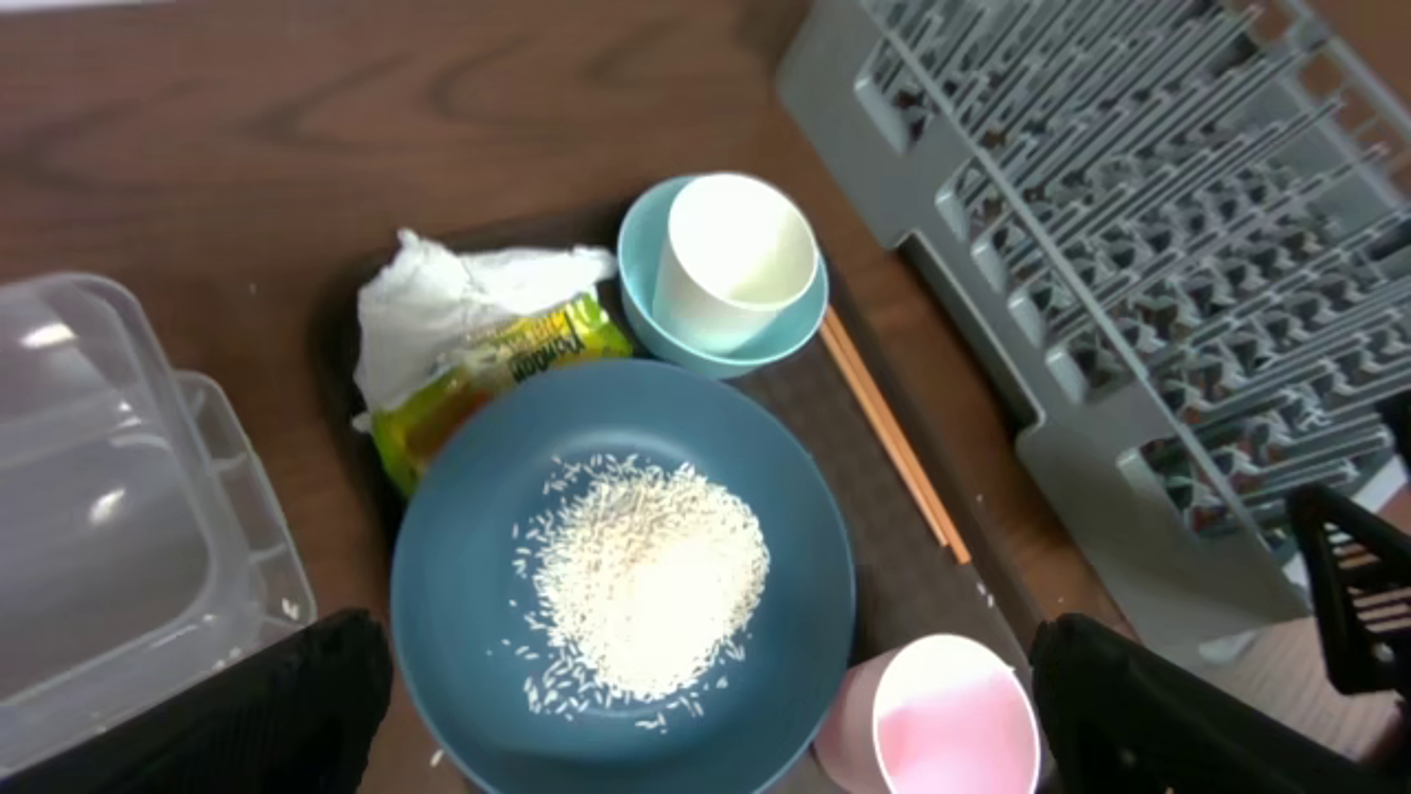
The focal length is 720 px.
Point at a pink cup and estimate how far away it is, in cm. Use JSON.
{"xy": [929, 731], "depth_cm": 33.4}
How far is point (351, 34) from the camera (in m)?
0.437
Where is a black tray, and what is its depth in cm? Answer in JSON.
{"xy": [922, 596], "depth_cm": 39.8}
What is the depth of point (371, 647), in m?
0.092
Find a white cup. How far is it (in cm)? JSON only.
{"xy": [737, 272], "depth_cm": 36.0}
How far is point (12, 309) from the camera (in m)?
0.237
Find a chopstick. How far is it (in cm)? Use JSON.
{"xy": [933, 519], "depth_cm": 41.7}
